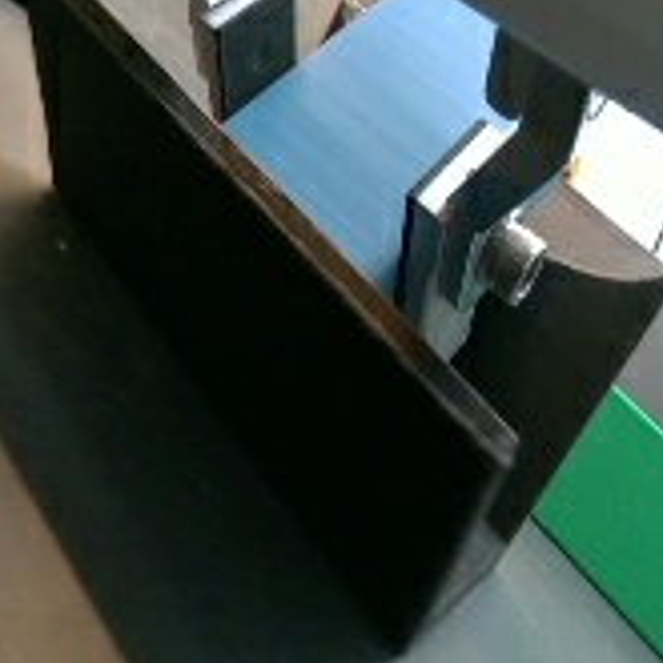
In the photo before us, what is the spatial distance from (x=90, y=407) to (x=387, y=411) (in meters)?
0.047

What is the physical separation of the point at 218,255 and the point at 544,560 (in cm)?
15.8

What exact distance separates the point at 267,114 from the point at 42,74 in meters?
0.049

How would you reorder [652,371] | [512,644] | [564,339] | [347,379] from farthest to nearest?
[652,371], [564,339], [512,644], [347,379]

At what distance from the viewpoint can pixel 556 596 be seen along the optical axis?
0.641 feet

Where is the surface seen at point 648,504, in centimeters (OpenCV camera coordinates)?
(11.8, 4.8, 23.5)

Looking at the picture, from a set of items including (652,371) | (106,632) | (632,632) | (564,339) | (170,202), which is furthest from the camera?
(652,371)

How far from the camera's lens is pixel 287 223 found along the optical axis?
9.3cm

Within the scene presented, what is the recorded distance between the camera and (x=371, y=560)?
10.3cm

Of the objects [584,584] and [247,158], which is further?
[584,584]

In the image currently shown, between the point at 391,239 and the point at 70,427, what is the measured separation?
6.1 cm

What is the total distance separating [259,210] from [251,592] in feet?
0.140

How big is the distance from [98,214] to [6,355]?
0.048 metres

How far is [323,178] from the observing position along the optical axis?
0.405 feet

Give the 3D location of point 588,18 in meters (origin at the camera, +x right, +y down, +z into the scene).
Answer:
(0.026, -0.024, 0.066)

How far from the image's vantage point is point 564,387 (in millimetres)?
167

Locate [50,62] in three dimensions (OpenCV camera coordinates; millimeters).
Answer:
(-58, -42, 129)

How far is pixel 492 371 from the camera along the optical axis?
0.575 ft

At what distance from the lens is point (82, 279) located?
12.9cm

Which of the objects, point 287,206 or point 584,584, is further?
point 584,584

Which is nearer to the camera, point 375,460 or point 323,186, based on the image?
point 375,460

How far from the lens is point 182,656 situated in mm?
73

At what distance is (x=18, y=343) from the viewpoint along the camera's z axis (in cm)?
9.7
